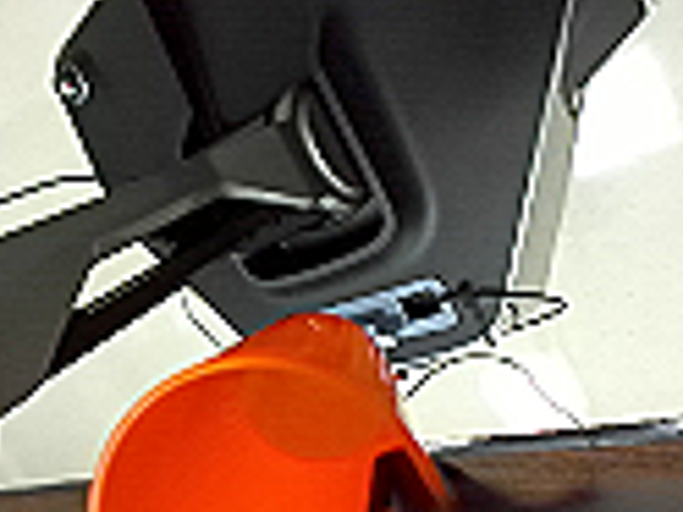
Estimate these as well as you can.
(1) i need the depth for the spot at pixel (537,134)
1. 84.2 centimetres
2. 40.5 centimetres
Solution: 2.
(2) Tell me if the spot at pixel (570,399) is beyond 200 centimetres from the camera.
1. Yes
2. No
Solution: 2.
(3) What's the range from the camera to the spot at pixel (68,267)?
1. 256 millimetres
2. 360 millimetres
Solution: 1.
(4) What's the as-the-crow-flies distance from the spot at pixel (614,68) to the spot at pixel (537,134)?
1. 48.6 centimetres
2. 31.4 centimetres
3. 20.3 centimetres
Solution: 2.
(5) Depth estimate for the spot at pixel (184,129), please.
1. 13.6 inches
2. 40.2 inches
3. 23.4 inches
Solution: 3.
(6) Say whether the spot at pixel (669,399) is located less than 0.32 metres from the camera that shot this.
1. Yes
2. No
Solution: 2.
